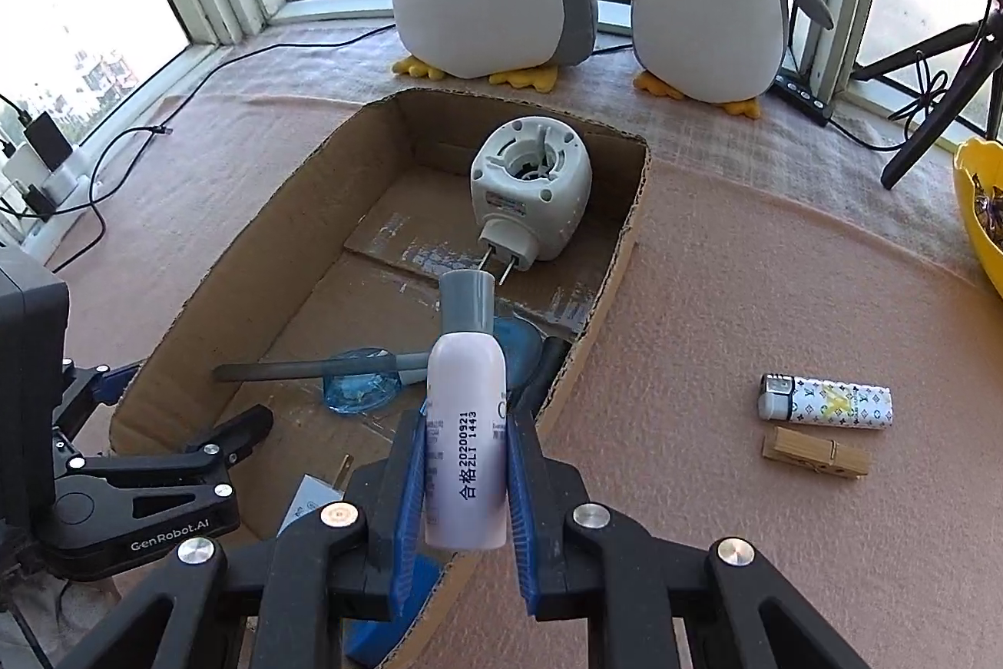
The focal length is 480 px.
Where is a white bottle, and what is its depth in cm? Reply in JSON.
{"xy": [464, 412], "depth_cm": 10.7}
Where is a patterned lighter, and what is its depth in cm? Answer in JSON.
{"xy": [789, 398], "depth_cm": 17.8}
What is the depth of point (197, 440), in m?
0.175
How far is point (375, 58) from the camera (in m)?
0.424
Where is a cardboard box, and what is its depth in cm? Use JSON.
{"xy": [336, 266], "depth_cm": 27.3}
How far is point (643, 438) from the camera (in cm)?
19.4
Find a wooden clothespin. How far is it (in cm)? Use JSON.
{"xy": [784, 446], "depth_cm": 16.6}
